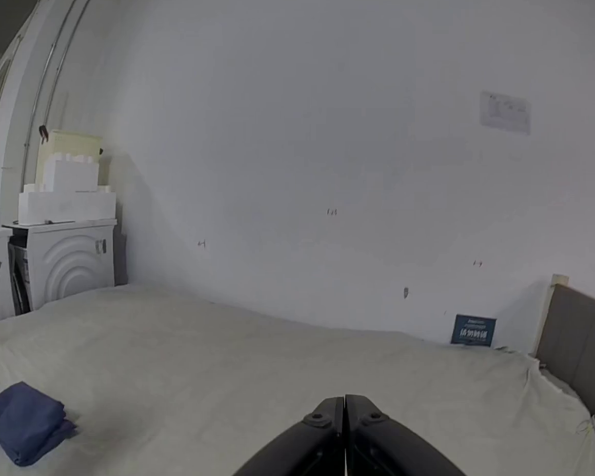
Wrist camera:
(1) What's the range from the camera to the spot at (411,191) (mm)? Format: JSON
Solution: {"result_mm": 1069}
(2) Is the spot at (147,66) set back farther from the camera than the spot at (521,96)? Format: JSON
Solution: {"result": true}
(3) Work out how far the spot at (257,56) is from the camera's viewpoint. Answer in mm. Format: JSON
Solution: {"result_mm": 1281}
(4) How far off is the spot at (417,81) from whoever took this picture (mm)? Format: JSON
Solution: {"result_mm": 1034}
